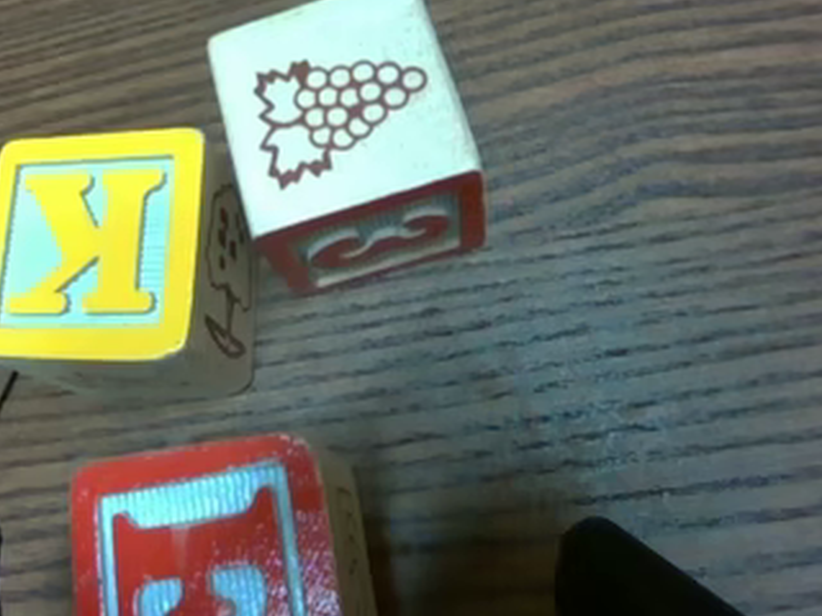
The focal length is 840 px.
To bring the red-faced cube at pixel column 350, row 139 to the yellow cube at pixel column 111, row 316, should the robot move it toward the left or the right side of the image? left
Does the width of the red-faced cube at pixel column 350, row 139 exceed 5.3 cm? no
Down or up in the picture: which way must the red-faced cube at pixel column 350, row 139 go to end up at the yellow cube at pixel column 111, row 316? down
